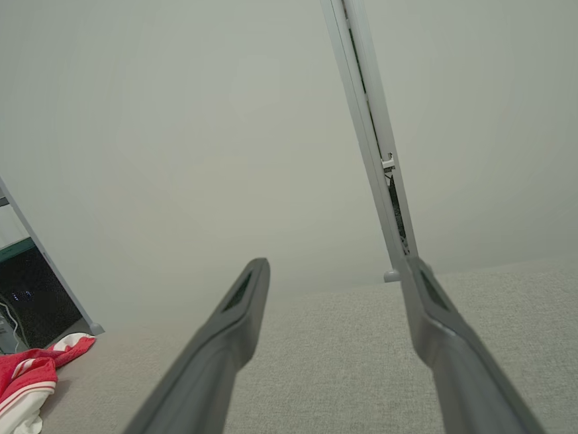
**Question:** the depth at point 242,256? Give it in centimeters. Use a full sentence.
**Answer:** The camera is separated from point 242,256 by 82.7 cm.

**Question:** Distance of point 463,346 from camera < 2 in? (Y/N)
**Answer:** N.

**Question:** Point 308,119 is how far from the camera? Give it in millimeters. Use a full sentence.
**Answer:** Point 308,119 has a depth from the camera of 668 mm.

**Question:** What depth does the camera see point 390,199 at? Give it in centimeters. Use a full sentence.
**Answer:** From where the picture was taken, point 390,199 is about 68.4 cm away.

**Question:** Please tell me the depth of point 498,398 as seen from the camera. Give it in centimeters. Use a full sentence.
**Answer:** Seen from the camera, point 498,398 lies at a depth of 5.5 cm.

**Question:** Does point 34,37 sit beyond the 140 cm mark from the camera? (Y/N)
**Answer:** N.

